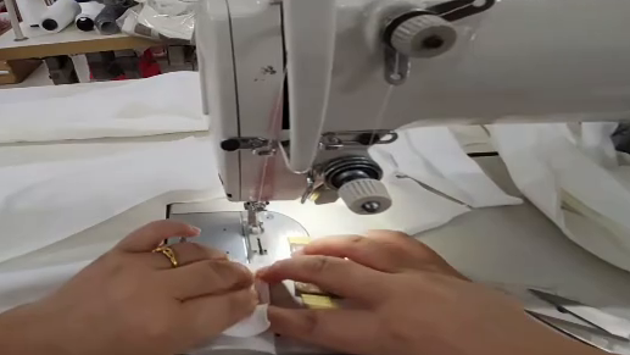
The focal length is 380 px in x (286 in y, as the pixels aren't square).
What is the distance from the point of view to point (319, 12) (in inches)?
3.55

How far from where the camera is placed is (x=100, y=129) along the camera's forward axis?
0.356 metres

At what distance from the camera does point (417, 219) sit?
321 mm

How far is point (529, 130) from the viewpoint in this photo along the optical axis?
13.73 inches

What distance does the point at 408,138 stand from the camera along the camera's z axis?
1.326 ft

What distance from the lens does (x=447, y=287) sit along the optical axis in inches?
8.99

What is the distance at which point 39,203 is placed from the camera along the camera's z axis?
0.248 metres
